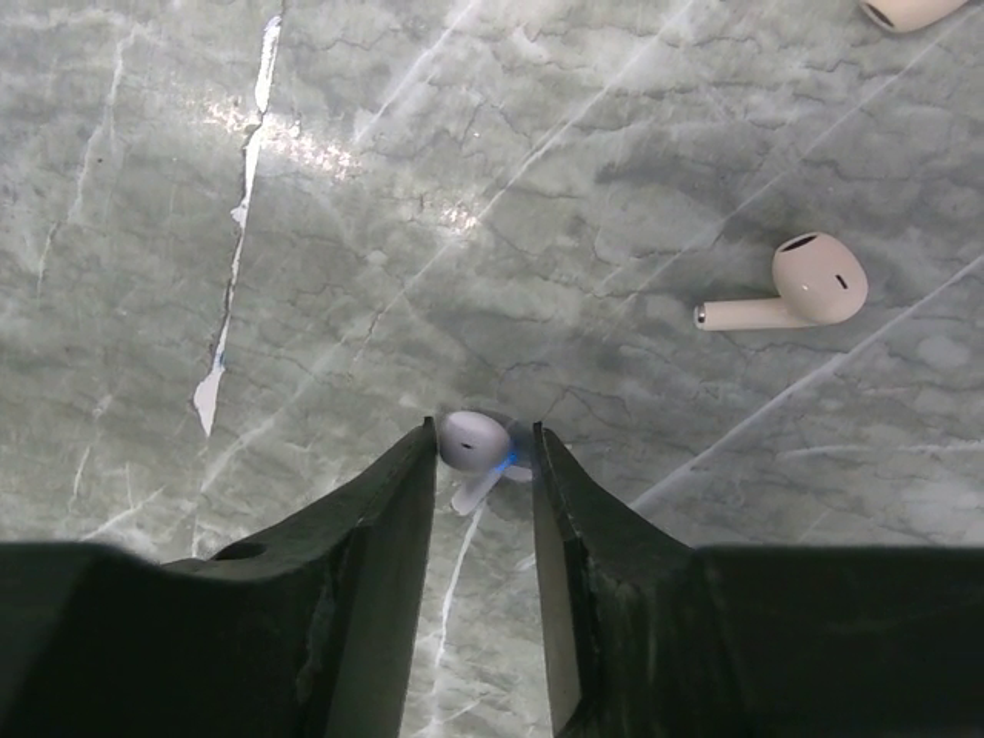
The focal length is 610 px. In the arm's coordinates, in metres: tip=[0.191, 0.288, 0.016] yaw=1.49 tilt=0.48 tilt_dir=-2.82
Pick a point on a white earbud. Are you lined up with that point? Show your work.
White earbud: at (821, 283)
Where the gripper would land: (481, 440)
Offset right in the picture ≈ 0.068 m
Offset up in the picture ≈ 0.046 m
Picture right, in the arm's axes = (cos(yaw), sin(yaw)) = (cos(1.49), sin(1.49)) = (0.081, 0.997)
Picture up, in the arm's axes = (-sin(yaw), cos(yaw)) = (-0.997, 0.081)
Move = offset right × picture right + offset up × picture up = 0.068 × (0.081, 0.997) + 0.046 × (-0.997, 0.081) = (-0.040, 0.072) m
Target = tip + move = (0.191, 0.288) + (-0.040, 0.072) = (0.151, 0.360) m
Distance to move = √((-0.040)² + 0.072²) = 0.082 m
Lined up (within 0.02 m)? 0.082 ≥ 0.02, so no
